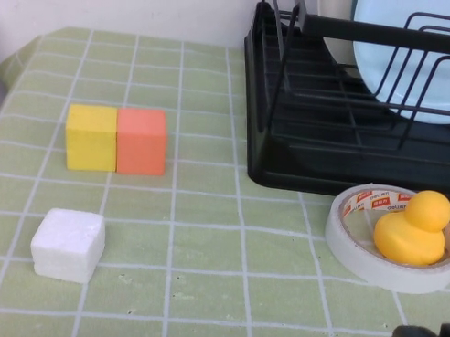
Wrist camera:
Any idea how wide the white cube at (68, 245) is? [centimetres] About 4.1 centimetres
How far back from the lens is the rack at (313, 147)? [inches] About 16.2 inches
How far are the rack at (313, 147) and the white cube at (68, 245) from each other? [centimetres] About 19.5 centimetres
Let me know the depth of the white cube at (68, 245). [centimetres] About 31.6 centimetres
